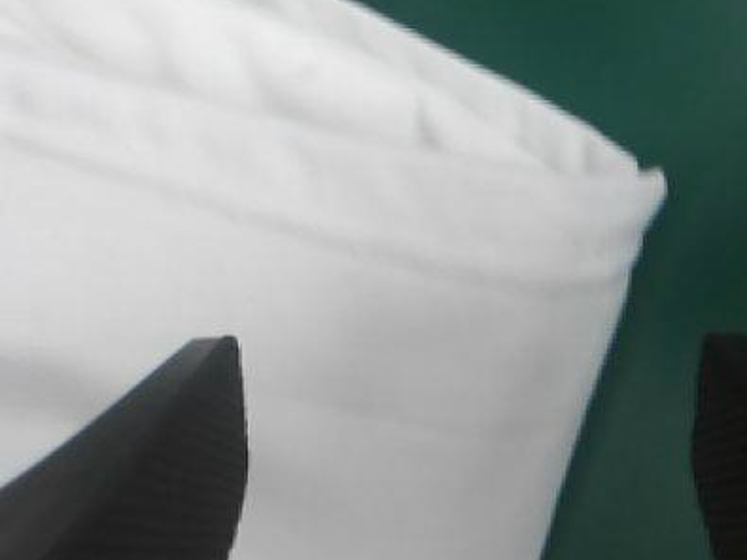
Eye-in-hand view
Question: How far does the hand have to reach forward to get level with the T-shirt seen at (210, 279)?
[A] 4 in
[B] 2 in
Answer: [A] 4 in

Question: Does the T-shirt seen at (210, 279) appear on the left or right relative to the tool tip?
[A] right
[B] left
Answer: [B] left

